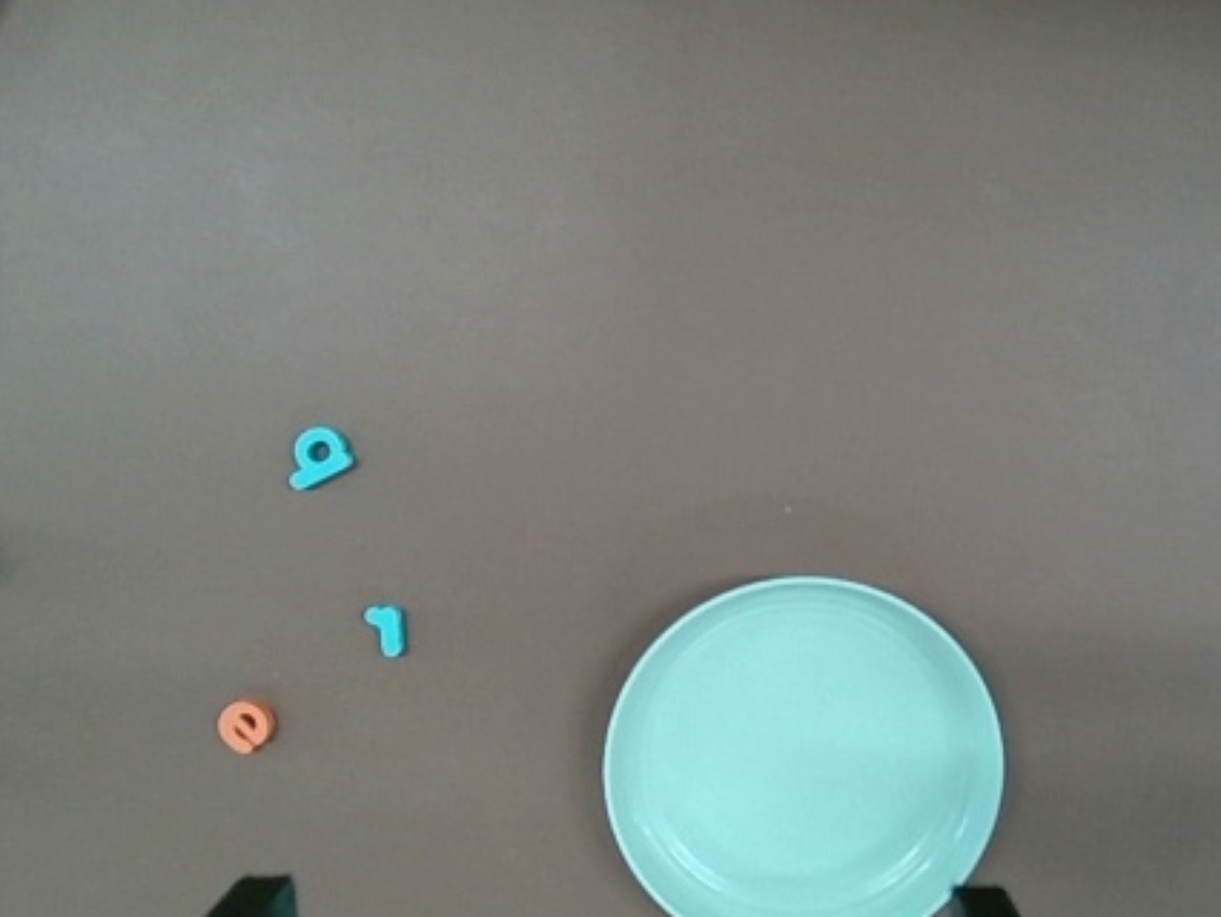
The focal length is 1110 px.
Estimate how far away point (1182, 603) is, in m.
0.564
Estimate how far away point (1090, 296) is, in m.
0.548
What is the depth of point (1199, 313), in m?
0.549
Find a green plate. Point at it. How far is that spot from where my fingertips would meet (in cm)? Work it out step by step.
Where the fingertips would meet: at (633, 909), depth ≈ 16.4 cm
Green plate: at (803, 752), depth ≈ 56.8 cm
Ahead = object depth - fingertip depth = 56.8 - 16.4 = 40.4 cm
Right of the fingertips ≈ 6.1 cm
Down from the fingertips ≈ 6.6 cm
Total distance = √(ahead² + right² + down²) = √(40.4² + 6.1² + 6.6²) = 41.4 cm
